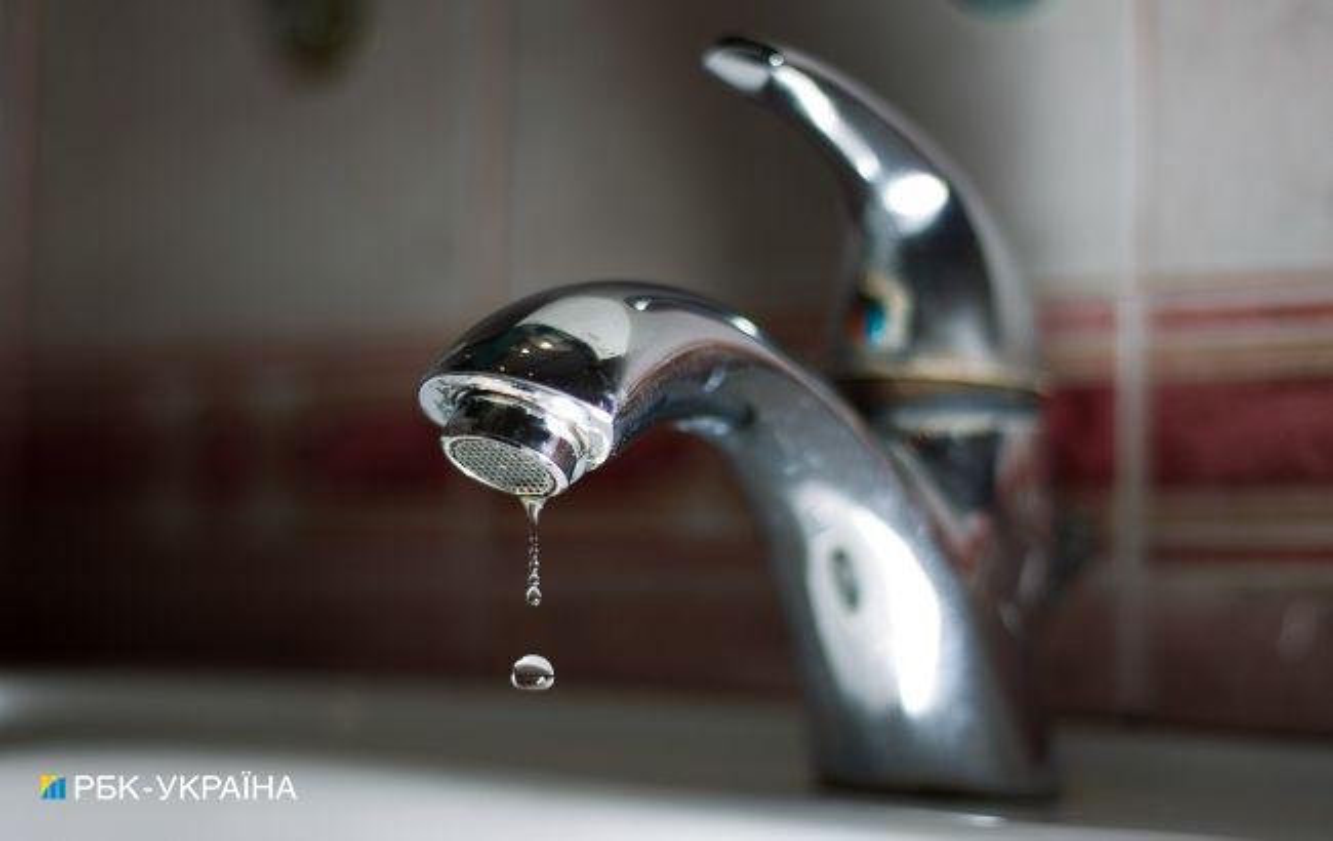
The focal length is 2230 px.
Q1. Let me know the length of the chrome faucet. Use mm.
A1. 162

